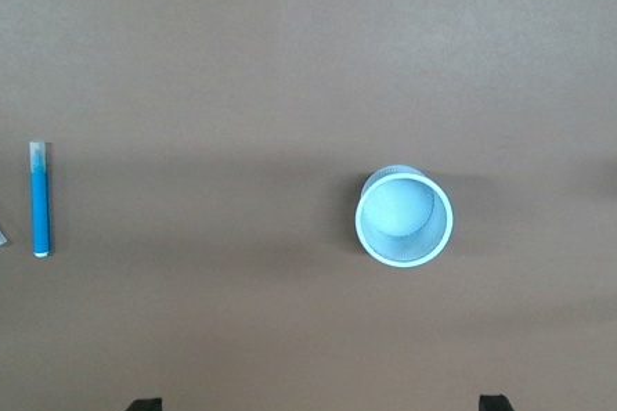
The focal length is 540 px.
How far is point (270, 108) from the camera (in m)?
0.571
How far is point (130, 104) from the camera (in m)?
0.575
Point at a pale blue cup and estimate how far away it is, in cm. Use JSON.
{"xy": [404, 212], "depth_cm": 58.4}
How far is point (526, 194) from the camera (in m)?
0.583
